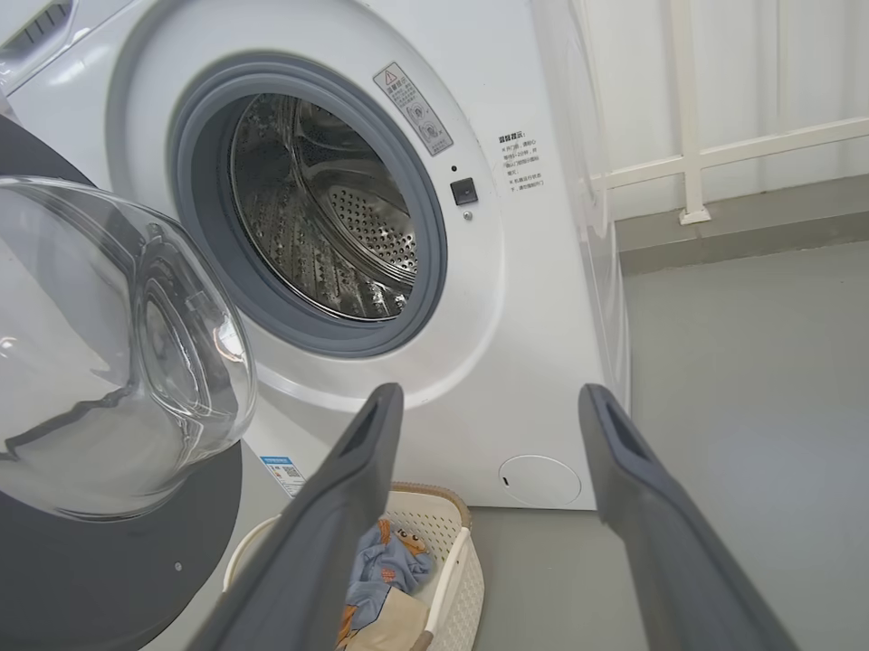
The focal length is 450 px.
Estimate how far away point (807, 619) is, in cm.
42.1
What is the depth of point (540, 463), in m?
0.55
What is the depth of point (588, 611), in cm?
49.3
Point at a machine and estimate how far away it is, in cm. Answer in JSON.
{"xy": [415, 164], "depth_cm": 40.9}
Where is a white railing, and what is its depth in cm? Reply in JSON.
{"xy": [683, 161], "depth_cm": 107.8}
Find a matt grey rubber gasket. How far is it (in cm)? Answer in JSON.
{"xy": [249, 75], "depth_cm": 39.8}
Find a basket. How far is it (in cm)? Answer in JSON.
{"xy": [426, 509], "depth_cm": 55.8}
